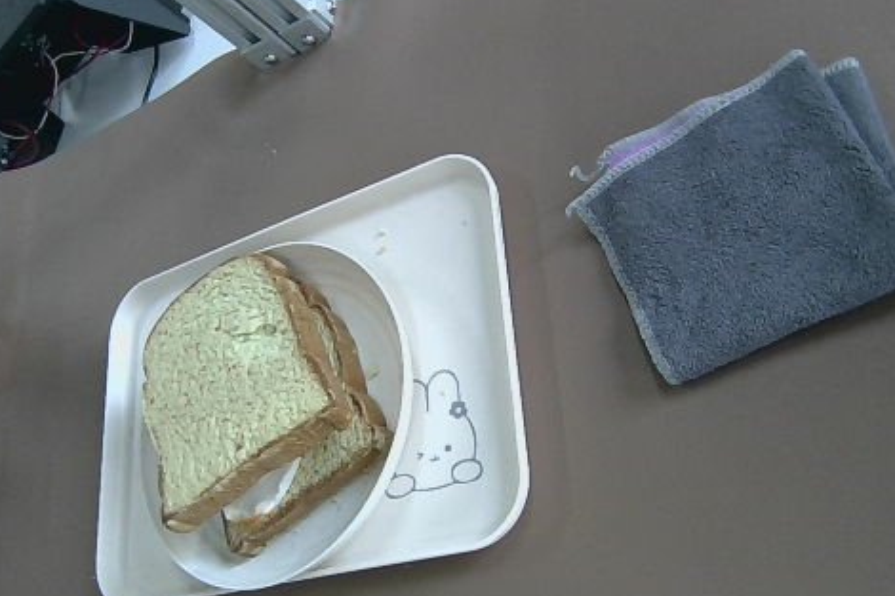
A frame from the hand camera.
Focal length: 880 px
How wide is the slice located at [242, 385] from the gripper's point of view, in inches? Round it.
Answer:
That'd be about 5 in.
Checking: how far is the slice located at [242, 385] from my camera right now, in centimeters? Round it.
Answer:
47 cm.
